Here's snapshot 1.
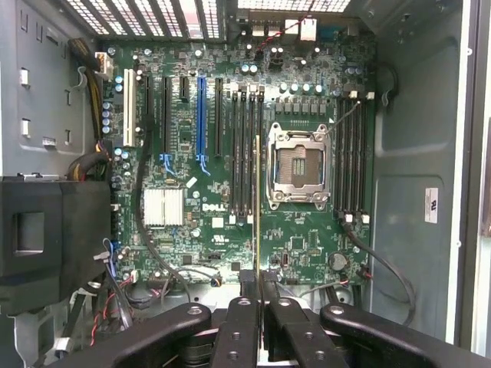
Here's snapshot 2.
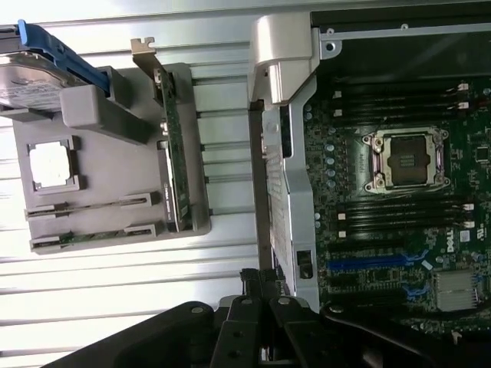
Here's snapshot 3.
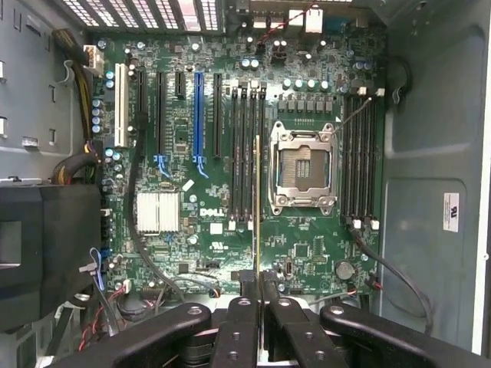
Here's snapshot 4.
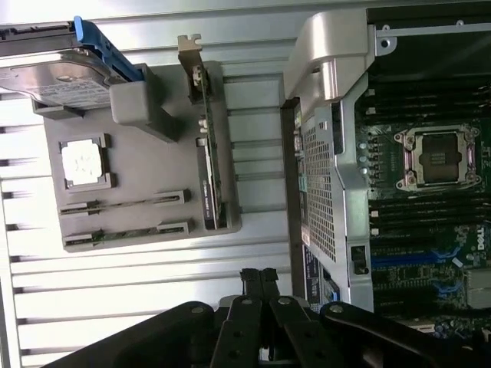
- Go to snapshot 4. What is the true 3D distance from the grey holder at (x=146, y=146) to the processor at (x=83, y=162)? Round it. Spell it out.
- Seven centimetres.
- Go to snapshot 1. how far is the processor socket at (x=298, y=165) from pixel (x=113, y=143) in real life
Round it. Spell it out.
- Twenty-two centimetres.
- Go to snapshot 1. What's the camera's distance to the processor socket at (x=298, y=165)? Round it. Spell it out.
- Thirty-six centimetres.
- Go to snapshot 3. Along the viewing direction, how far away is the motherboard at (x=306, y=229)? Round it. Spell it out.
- Thirty-four centimetres.
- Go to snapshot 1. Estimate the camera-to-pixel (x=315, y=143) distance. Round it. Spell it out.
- Thirty-six centimetres.
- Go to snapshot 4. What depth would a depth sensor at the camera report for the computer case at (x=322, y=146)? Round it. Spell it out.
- Twenty-four centimetres.
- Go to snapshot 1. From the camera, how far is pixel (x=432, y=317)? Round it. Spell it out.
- Twenty-six centimetres.
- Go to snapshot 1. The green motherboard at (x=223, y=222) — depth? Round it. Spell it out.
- Thirty-six centimetres.
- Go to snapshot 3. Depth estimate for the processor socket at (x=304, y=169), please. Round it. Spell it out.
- Thirty-four centimetres.
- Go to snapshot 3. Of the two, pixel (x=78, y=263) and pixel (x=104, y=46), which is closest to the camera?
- Pixel (x=78, y=263).
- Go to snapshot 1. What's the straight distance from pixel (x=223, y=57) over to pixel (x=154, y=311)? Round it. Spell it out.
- Thirty-one centimetres.
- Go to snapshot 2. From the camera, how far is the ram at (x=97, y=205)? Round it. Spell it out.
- Thirty-six centimetres.
